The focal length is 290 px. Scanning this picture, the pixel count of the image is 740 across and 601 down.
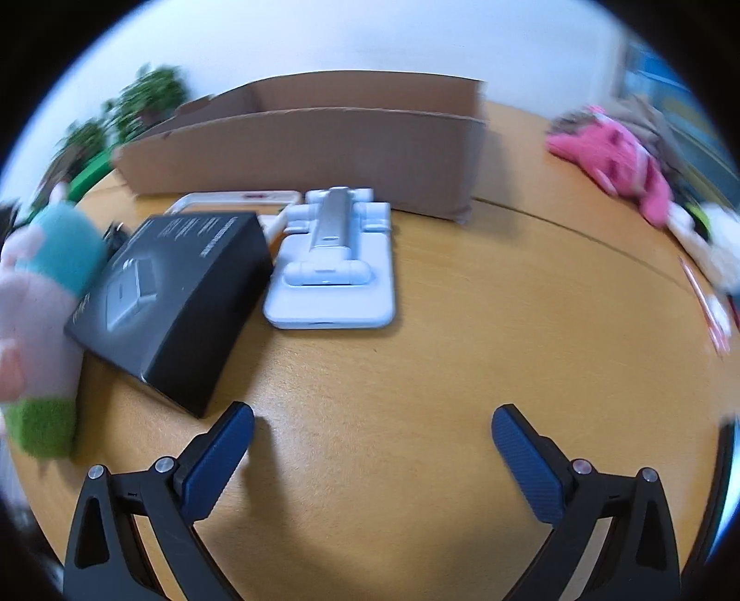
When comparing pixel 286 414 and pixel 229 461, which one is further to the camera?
pixel 286 414

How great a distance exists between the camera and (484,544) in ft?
0.256

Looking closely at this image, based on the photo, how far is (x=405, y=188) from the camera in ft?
0.547

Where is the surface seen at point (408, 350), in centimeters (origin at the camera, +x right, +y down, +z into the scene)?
(1.7, 1.5, 13.1)

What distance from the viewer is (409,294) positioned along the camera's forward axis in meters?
0.150

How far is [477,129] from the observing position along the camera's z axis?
0.407ft

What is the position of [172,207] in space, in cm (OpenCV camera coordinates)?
(-18.7, -10.3, 20.0)

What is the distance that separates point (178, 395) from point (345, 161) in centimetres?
15.8

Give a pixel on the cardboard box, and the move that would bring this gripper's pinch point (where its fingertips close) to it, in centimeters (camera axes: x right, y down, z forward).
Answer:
[323, 156], offset (-3.2, -13.8, 2.8)

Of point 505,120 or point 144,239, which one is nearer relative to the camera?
point 144,239

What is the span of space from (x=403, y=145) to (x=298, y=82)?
1.271 feet

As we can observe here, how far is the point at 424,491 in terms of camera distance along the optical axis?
94 millimetres

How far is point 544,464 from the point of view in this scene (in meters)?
0.065

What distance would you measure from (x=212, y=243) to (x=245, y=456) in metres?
0.097

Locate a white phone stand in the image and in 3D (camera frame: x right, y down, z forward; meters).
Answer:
(333, 273), at (-0.019, -0.021, 0.135)

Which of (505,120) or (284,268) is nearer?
(284,268)

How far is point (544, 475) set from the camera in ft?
0.206

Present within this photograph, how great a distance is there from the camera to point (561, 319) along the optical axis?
14.0 cm

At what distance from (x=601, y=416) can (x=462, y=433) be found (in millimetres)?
82

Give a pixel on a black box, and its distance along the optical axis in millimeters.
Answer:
(175, 296), 98 millimeters

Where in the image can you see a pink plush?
(615, 162)
